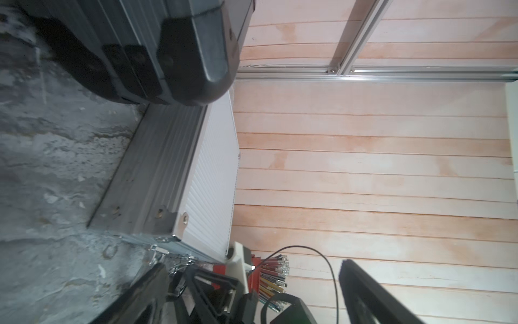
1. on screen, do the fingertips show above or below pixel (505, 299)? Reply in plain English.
In the picture, the fingertips are above pixel (505, 299).
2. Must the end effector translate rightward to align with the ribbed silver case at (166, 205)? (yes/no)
No
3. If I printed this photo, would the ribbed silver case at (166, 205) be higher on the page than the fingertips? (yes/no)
Yes.
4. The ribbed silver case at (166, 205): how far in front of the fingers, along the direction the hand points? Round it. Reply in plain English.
Along where the gripper points, the separation between its tips and the ribbed silver case at (166, 205) is 4 cm.
